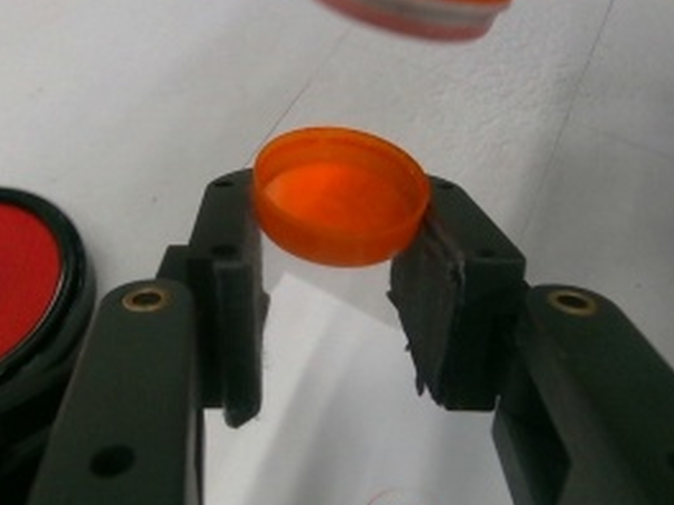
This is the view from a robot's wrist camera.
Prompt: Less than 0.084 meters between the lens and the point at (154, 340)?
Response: Yes.

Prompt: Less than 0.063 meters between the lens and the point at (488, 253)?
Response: No.

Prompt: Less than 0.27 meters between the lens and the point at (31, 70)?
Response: Yes.

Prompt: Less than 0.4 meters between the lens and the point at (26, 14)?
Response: Yes.

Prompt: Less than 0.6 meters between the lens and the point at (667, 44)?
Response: Yes.

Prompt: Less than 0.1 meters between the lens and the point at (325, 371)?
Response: No.

